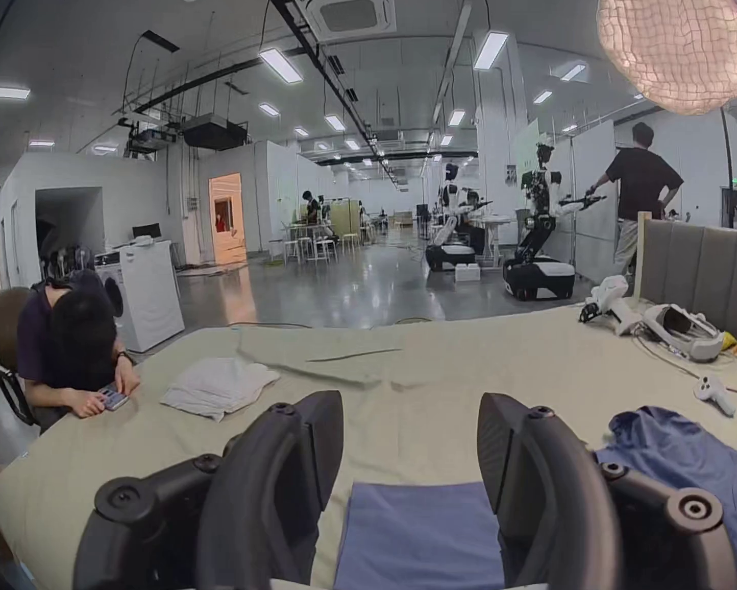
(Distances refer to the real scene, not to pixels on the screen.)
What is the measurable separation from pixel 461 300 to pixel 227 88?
23.205 feet

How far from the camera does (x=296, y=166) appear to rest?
696.6 cm

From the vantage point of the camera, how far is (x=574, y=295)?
238.6 centimetres

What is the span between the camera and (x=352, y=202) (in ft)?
21.81

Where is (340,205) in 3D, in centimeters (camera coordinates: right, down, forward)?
(-69.8, -211.9, 666.0)

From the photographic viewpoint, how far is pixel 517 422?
7.2cm

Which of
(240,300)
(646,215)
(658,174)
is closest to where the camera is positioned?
(646,215)

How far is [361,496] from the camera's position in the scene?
0.36 metres

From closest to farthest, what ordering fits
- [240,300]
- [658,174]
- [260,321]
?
[658,174] → [260,321] → [240,300]

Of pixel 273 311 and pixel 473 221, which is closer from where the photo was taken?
pixel 273 311

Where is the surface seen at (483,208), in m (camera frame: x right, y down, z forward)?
(1.664, -1.277, 3.875)

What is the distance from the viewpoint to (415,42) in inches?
179.72

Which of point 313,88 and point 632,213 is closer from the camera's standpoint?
point 632,213

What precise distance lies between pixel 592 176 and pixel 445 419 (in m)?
3.21

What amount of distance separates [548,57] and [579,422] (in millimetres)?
7860

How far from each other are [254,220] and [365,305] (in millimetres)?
5084

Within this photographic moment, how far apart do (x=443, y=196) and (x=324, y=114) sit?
4684 mm

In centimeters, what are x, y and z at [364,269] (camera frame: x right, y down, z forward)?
(-6.4, -40.0, 454.6)

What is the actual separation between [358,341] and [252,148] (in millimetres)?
7095

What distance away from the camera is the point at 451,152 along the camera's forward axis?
246.60 inches

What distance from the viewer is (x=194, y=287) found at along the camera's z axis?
449.4 cm

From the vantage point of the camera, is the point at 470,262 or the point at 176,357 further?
the point at 470,262

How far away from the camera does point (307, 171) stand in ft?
22.49
